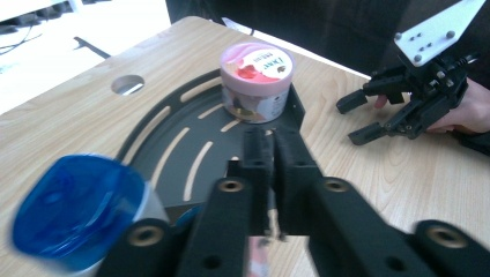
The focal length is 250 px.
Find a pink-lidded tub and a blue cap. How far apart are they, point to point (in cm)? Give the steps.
Pink-lidded tub: pixel (258, 65), depth ~ 31.7 cm
Blue cap: pixel (80, 204), depth ~ 9.2 cm
Offset across the image ~ 14.1 cm
Depth offset = 31.7 - 9.2 = 22.5 cm
Total distance = sqrt(offset across the image**2 + depth offset**2) = sqrt(14.1**2 + 22.5**2) = 26.6 cm
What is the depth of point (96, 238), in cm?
9.1
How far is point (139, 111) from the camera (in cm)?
35.6
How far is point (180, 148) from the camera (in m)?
0.315
